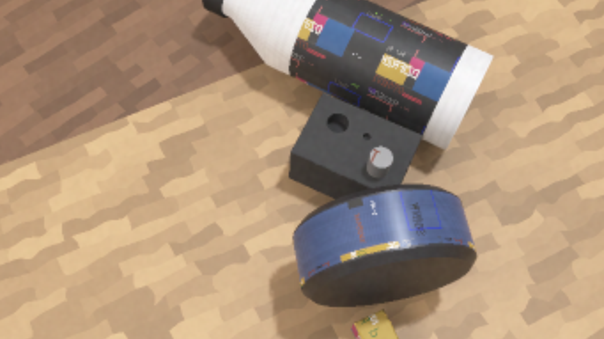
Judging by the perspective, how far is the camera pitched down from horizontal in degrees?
65
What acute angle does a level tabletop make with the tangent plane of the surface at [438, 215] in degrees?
28
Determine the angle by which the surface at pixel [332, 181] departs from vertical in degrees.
1
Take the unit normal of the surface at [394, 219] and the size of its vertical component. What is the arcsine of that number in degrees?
88
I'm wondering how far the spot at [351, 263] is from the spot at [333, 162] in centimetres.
8
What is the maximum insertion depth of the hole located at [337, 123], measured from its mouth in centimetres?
1
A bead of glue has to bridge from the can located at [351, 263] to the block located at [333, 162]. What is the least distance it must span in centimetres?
1
